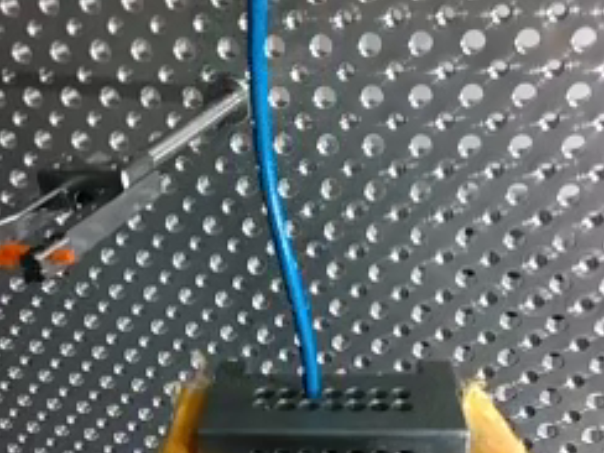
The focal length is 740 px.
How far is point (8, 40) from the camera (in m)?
0.336
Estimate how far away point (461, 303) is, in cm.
34.0
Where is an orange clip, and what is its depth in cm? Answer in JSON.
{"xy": [1, 256], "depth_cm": 18.7}
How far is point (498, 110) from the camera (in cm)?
29.5
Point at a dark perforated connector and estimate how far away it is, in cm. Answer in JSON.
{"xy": [332, 412], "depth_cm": 11.6}
